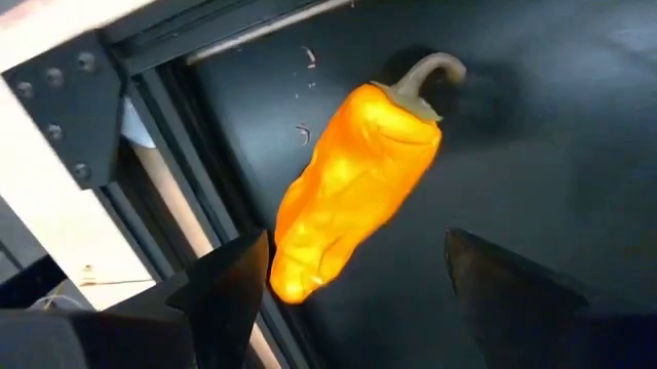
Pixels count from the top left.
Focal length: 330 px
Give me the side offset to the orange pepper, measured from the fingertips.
left 0.2 cm

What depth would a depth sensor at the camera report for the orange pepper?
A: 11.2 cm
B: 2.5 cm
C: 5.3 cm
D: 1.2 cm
A

